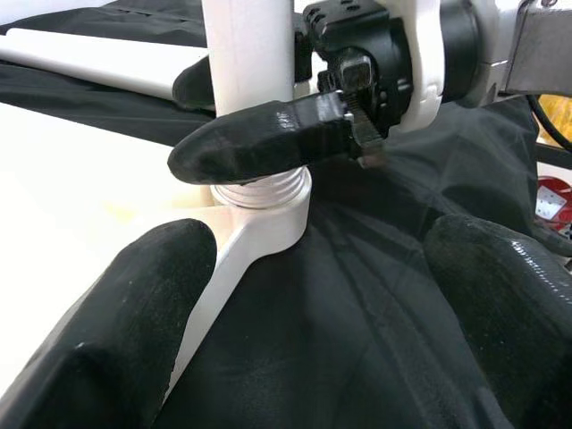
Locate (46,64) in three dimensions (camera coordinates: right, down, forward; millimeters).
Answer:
(-213, -126, 299)

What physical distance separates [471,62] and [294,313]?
131mm

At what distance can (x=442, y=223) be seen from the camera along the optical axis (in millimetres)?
93

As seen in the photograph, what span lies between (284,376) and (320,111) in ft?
0.33

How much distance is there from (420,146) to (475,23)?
0.362 feet

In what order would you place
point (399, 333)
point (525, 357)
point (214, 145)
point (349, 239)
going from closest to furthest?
point (525, 357)
point (214, 145)
point (399, 333)
point (349, 239)

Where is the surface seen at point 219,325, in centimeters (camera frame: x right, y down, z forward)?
(-3.2, 4.8, 15.1)

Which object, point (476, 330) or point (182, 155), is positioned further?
point (182, 155)

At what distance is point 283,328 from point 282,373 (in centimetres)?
1.9

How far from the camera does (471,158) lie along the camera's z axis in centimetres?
24.1

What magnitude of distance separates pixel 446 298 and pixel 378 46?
96 millimetres

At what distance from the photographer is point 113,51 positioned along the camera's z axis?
29.2cm

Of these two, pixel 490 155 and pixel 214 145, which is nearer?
pixel 214 145

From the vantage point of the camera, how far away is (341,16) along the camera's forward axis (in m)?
0.14

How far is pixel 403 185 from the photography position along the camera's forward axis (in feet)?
0.73

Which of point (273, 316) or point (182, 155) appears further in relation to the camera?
point (273, 316)

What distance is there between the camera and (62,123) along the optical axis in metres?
0.20

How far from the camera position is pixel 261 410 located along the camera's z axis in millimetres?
128

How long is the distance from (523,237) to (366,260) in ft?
0.36

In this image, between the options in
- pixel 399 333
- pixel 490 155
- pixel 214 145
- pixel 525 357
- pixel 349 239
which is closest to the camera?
pixel 525 357

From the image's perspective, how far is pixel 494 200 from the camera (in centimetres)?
21.6

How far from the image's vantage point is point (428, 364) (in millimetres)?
143

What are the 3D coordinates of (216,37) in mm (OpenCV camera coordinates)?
(-28, -64, 130)
